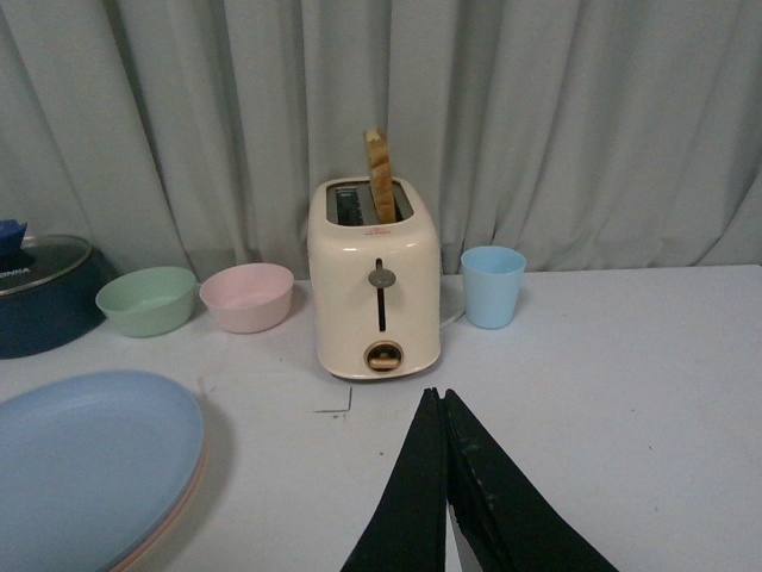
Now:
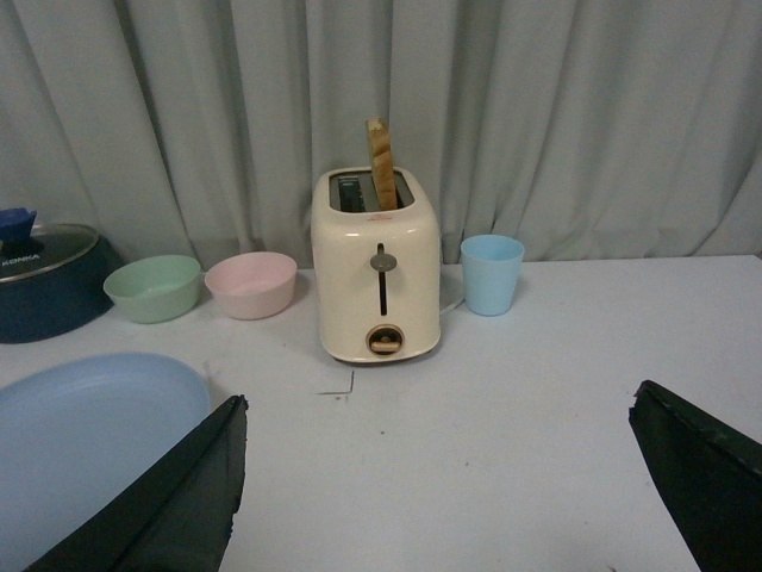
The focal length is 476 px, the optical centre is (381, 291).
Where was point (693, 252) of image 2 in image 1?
[696, 261]
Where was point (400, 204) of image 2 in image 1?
[399, 216]
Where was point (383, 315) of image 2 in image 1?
[382, 331]
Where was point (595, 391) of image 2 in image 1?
[600, 408]
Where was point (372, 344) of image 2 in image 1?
[370, 361]
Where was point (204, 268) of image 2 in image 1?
[199, 280]
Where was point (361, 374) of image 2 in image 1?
[359, 391]
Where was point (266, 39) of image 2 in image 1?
[261, 48]
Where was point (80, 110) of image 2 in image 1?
[72, 120]
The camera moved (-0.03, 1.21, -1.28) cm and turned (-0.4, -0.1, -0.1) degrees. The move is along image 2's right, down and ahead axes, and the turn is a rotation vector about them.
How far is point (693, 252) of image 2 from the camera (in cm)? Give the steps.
In image 1: (696, 261)
Lens distortion: small
Corrected for the turn = (696, 261) rotated by (0.4, 0.1, 0.1) degrees = (697, 258)
Shift in y = 258 - 252 = 6 px, too small to triangulate
Estimated depth ~ 71.8 cm
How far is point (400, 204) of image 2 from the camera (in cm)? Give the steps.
In image 1: (399, 216)
Lens distortion: small
Corrected for the turn = (399, 216) rotated by (0.4, 0.1, 0.1) degrees = (400, 213)
Shift in y = 213 - 204 = 9 px, too small to triangulate
Estimated depth ~ 52.1 cm
